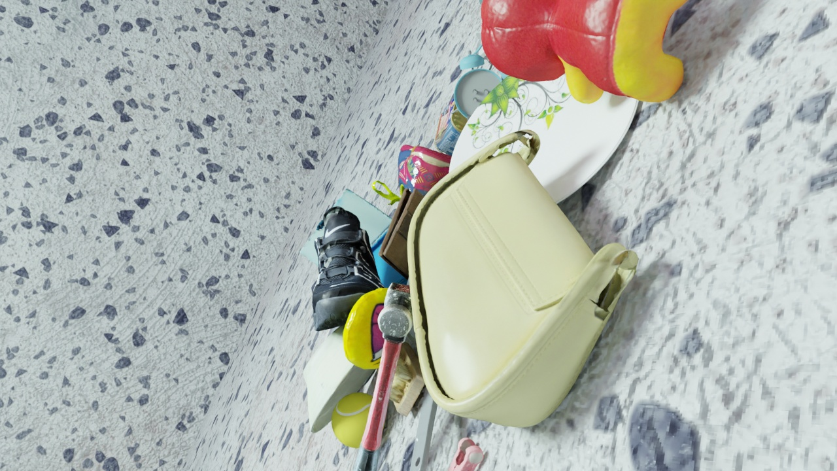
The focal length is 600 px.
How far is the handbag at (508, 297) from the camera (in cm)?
50.6
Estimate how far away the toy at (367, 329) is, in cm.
66.3
